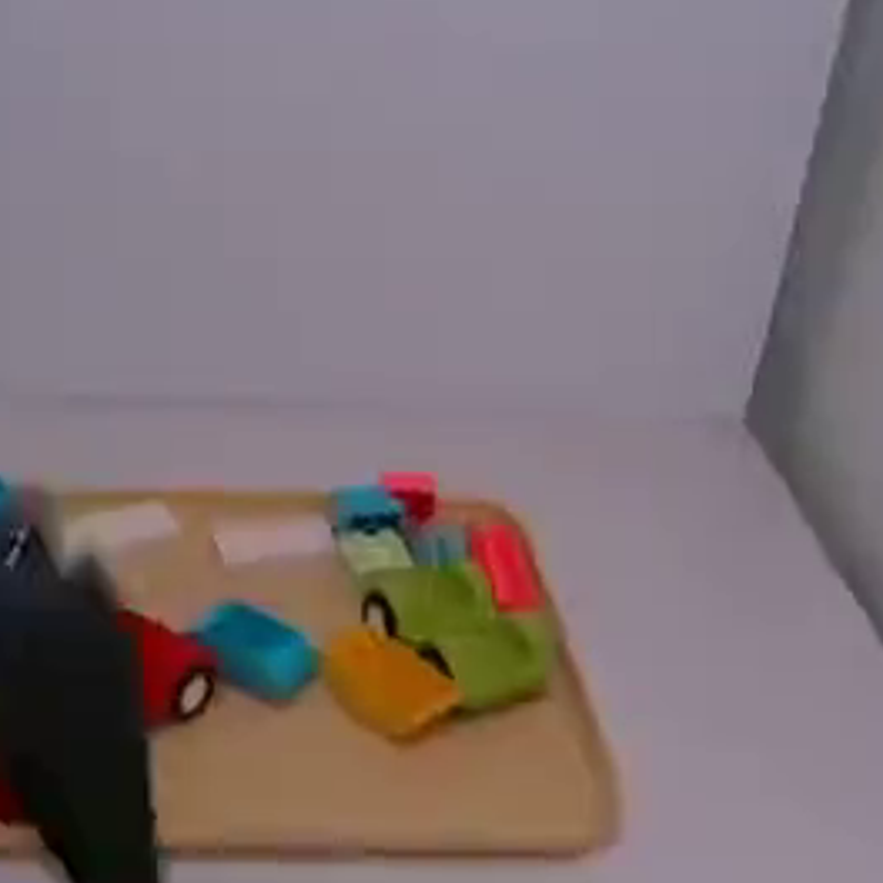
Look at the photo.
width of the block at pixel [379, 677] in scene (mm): 40
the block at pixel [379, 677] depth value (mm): 596
